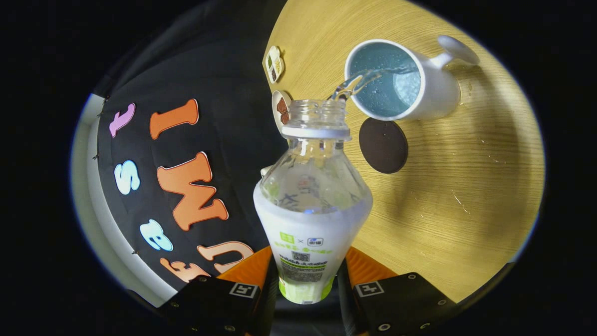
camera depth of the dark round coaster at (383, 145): 247 mm
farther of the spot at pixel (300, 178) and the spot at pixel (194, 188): the spot at pixel (194, 188)
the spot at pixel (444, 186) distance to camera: 161 mm
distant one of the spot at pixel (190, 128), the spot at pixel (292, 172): the spot at pixel (190, 128)
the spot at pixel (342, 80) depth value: 265 mm
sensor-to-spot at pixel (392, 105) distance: 155 mm
